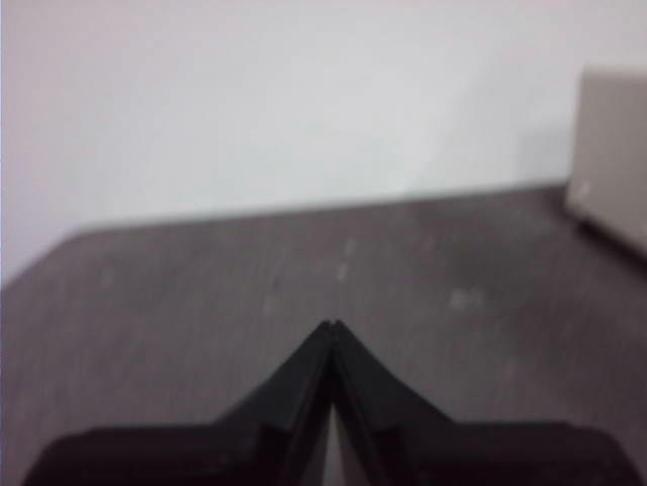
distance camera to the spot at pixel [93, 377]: 0.389 m
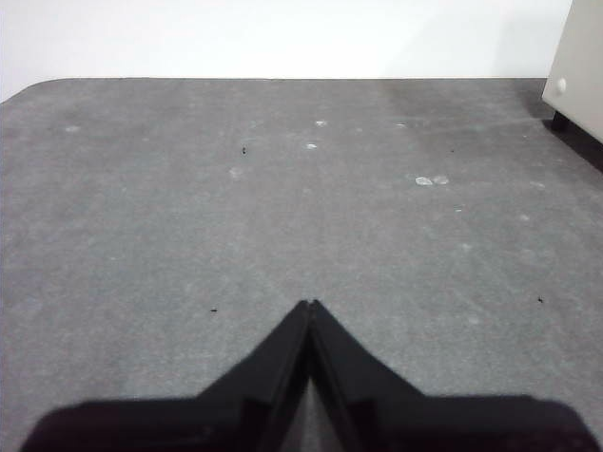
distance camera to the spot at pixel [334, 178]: 0.427 m
